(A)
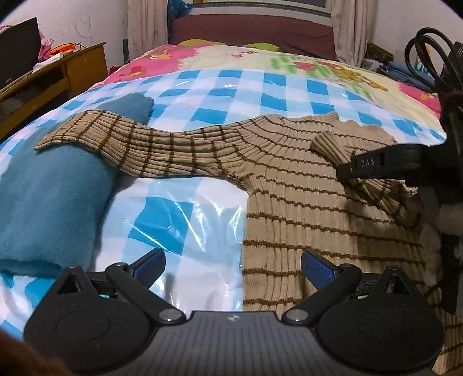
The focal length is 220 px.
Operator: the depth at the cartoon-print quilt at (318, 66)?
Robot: 28.6 inches
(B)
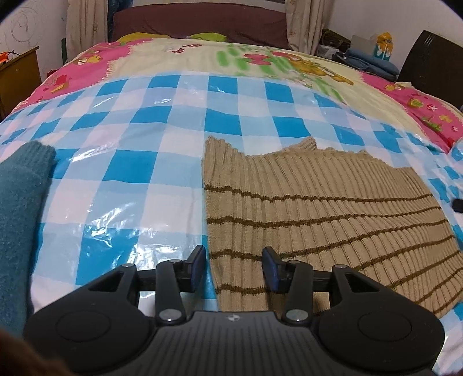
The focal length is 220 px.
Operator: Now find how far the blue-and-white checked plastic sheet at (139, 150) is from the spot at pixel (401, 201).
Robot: 13.9 inches
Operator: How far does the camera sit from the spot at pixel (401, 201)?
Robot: 9.2 inches
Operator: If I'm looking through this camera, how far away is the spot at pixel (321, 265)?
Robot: 6.1 inches
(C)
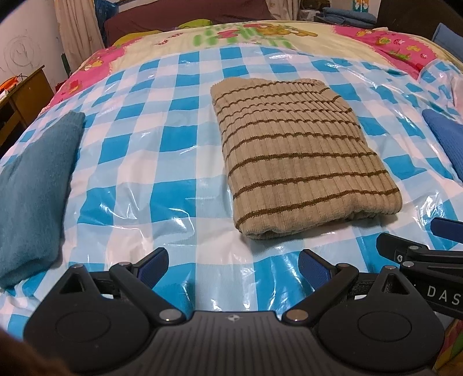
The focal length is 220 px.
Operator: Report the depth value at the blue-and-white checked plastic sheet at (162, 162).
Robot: 10.9 inches
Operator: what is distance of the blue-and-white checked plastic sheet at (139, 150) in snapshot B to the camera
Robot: 9.4 inches
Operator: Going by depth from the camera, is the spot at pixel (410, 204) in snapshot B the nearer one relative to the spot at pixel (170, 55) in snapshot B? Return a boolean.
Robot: true
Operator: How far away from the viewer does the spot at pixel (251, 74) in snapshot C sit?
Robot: 16.1 inches
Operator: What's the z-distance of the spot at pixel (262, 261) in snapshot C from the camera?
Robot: 7.7 inches
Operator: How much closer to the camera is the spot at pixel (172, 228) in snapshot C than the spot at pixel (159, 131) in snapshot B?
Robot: 1.7 inches
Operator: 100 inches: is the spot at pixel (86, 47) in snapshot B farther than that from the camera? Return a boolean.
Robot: false
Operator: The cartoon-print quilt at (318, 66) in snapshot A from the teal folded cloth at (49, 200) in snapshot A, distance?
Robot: 38.0 inches
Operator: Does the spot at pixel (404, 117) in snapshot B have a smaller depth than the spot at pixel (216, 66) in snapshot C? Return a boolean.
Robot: false
